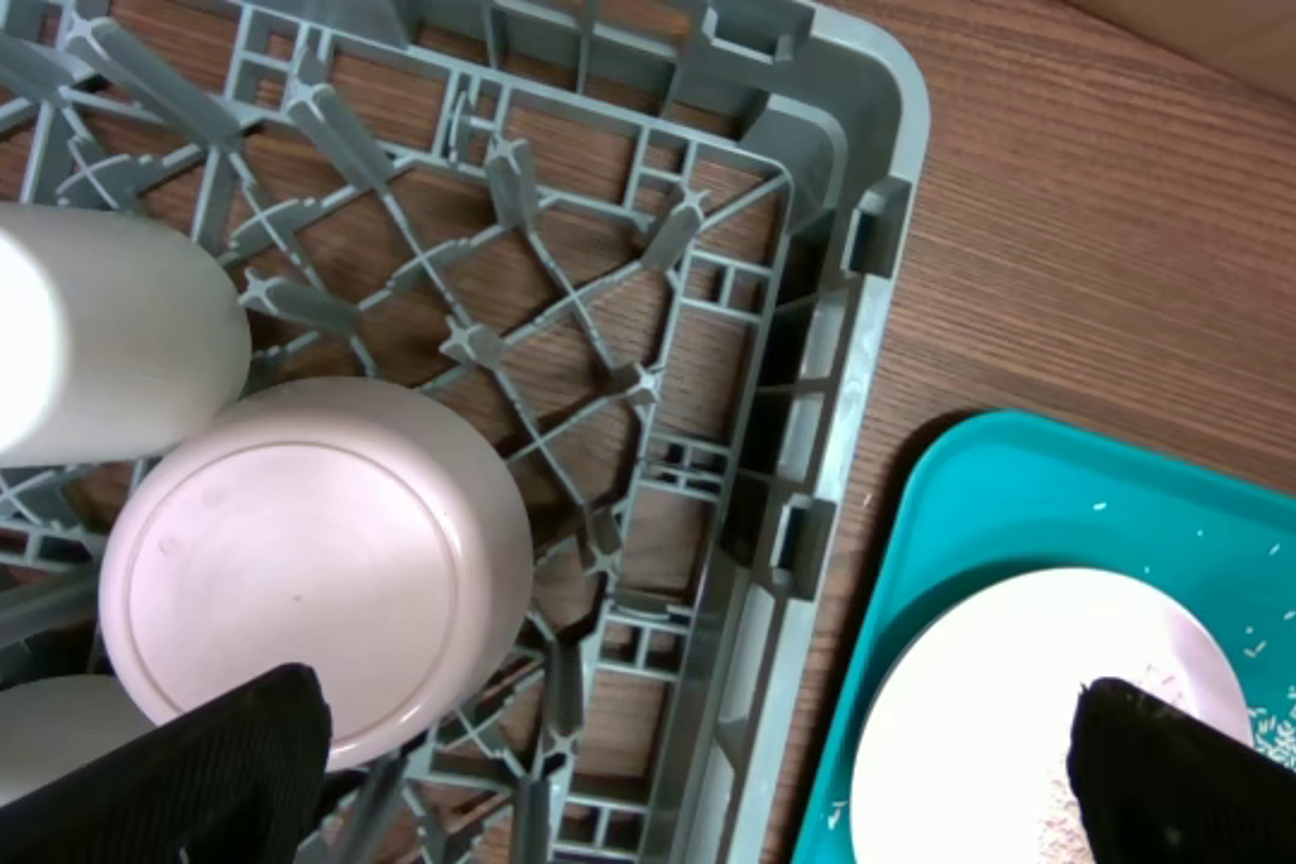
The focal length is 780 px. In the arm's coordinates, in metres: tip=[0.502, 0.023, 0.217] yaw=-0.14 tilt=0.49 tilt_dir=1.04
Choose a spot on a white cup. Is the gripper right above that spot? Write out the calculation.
White cup: at (90, 320)
Where the gripper would land: (595, 522)
Gap right in the picture ≈ -0.118 m
Gap up in the picture ≈ 0.058 m
Picture right, in the arm's axes = (cos(yaw), sin(yaw)) = (cos(-0.14), sin(-0.14)) = (0.990, -0.140)
Picture up, in the arm's axes = (-sin(yaw), cos(yaw)) = (0.140, 0.990)
Move = gap right · picture right + gap up · picture up = -0.118 · (0.990, -0.140) + 0.058 · (0.140, 0.990) = (-0.109, 0.074) m
Goal = tip + move = (0.502, 0.023) + (-0.109, 0.074) = (0.393, 0.097) m
Length of the move = √((-0.109)² + 0.074²) = 0.132 m
Lined up (within 0.02 m)? 0.132 ≥ 0.02, so no
